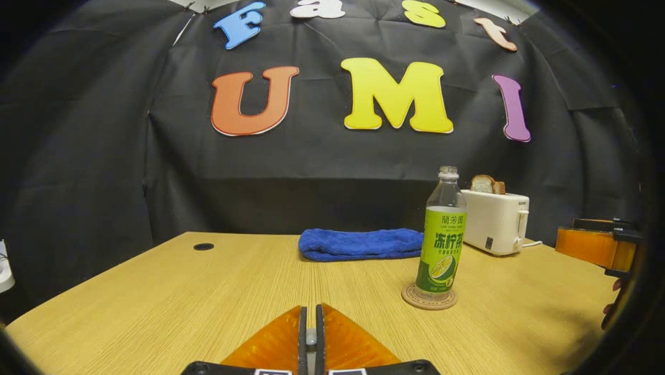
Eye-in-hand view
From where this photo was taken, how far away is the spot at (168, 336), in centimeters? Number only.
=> 15.3
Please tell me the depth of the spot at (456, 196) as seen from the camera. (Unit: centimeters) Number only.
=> 27.6
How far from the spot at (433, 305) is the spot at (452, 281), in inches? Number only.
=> 2.0
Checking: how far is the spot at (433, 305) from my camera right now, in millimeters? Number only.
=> 254
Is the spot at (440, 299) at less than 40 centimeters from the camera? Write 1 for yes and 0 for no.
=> 1
